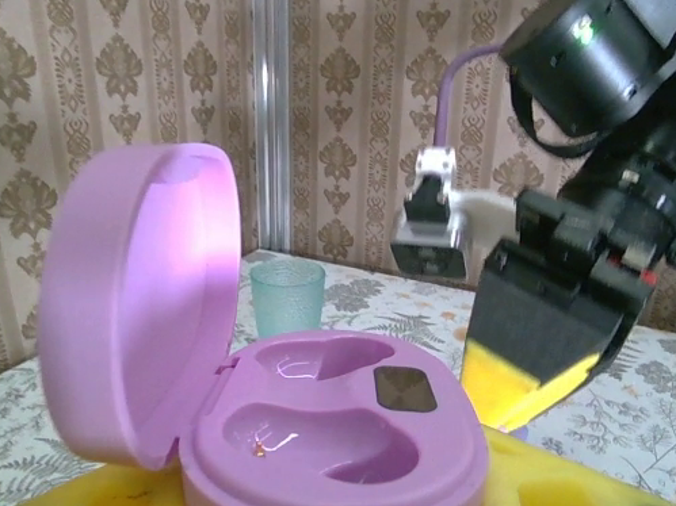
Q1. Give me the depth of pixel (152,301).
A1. 0.075 metres.

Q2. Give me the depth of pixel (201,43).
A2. 0.731 metres.

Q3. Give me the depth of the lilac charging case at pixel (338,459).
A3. 0.067 metres.

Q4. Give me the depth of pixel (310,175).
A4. 0.892 metres.

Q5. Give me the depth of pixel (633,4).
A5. 0.241 metres.

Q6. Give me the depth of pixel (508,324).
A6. 0.228 metres.

